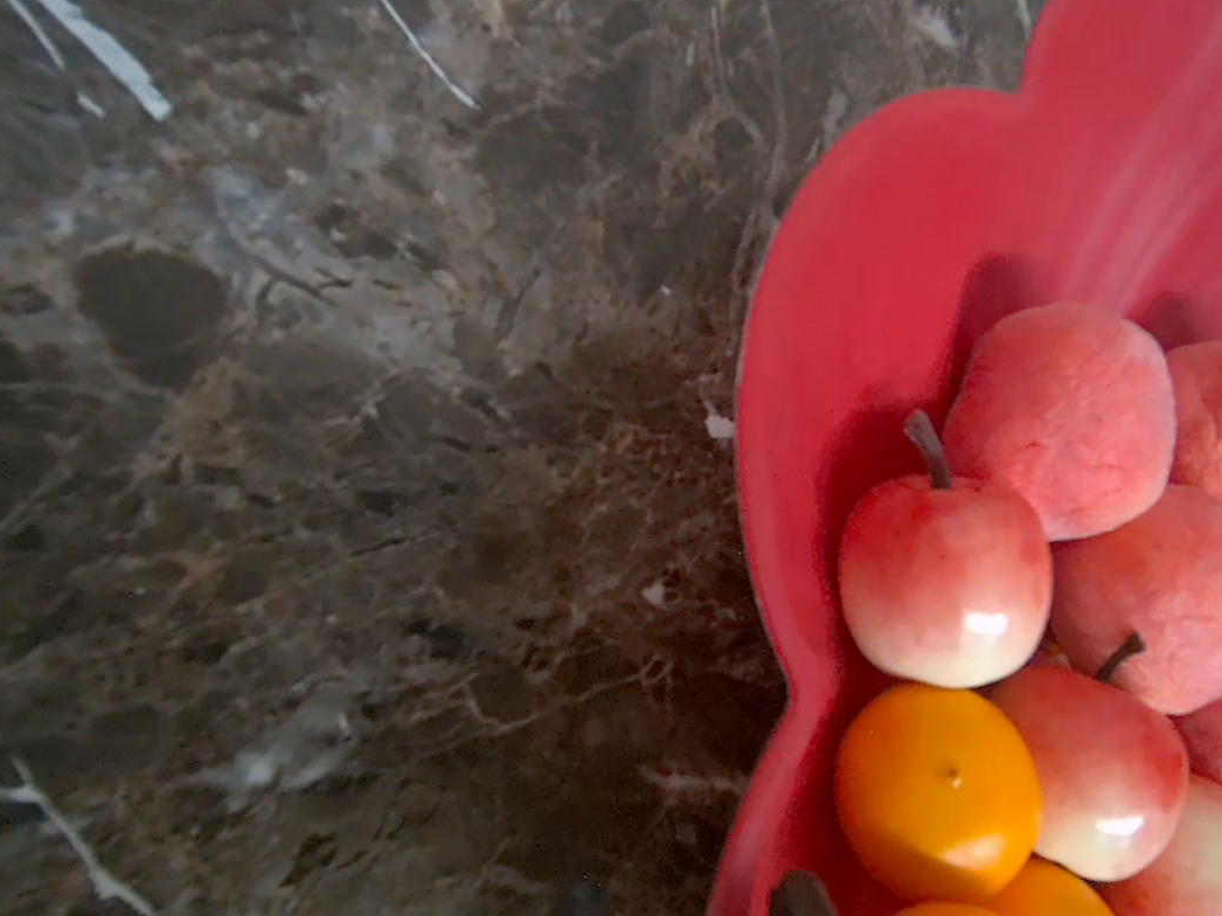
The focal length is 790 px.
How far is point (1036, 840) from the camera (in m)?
0.124
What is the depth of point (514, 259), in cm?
12.7
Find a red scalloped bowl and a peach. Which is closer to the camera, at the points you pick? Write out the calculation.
Red scalloped bowl: pixel (1173, 188), depth ≈ 16.7 cm
Peach: pixel (1063, 416), depth ≈ 13.7 cm
Compare the depths: 13.7 < 16.7
Answer: peach
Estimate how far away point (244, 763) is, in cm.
9.9
